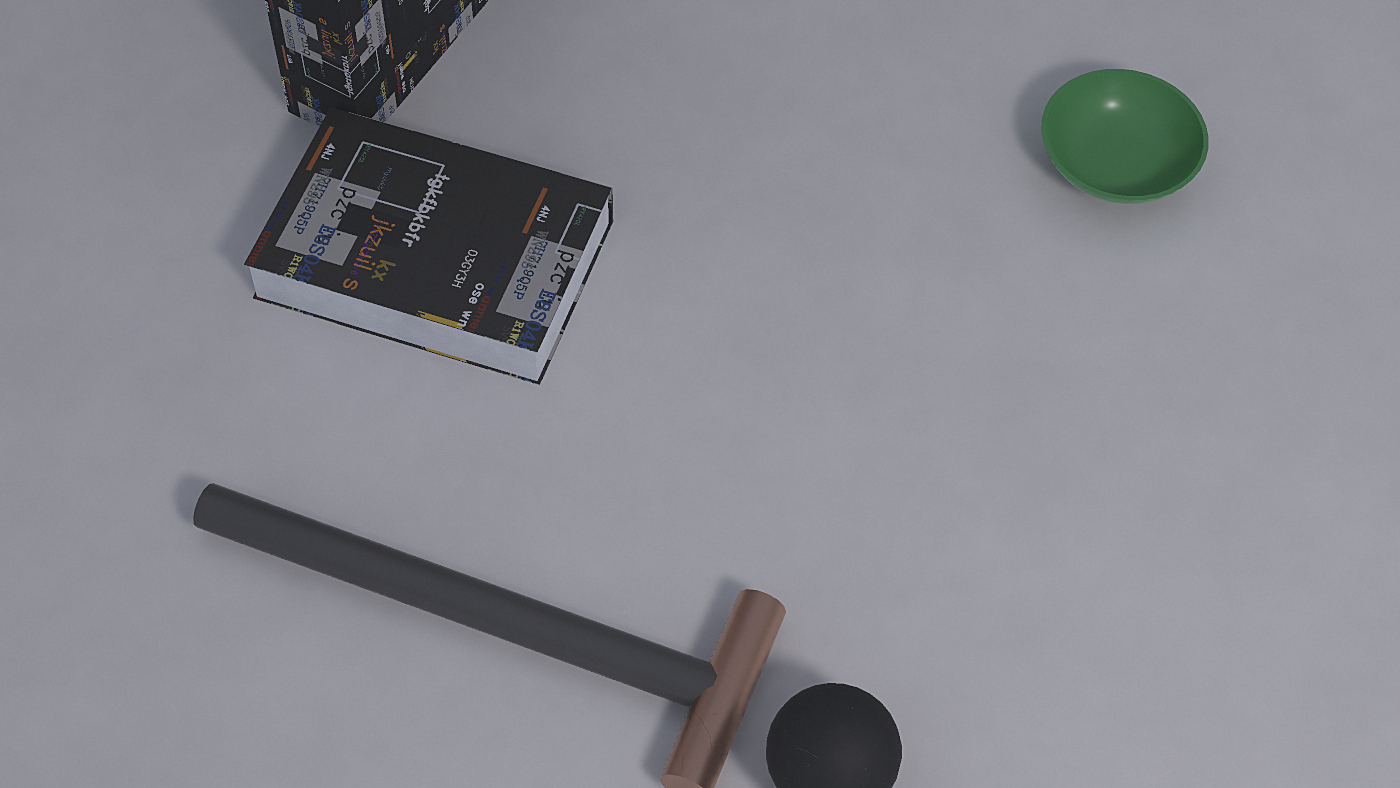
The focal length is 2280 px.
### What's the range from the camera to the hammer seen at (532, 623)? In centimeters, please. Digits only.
116

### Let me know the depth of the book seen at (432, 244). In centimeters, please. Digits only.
127

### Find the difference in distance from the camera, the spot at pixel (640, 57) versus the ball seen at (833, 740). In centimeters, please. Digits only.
31

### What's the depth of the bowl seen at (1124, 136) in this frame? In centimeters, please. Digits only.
136

